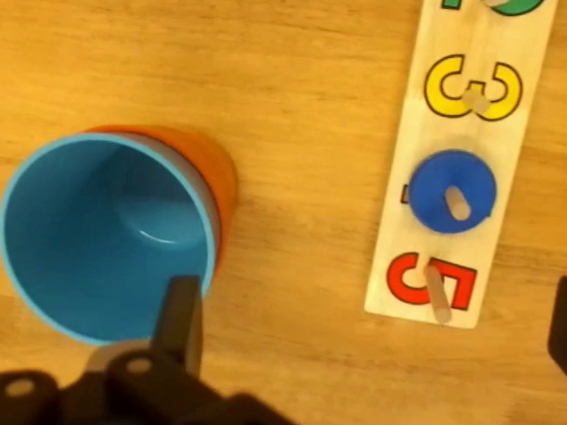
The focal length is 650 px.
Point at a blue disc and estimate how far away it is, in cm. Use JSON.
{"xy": [451, 167], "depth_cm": 28.9}
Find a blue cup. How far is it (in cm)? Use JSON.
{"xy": [109, 212], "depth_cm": 32.5}
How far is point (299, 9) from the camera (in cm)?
30.0
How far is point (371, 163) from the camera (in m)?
0.314
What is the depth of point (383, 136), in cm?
30.9
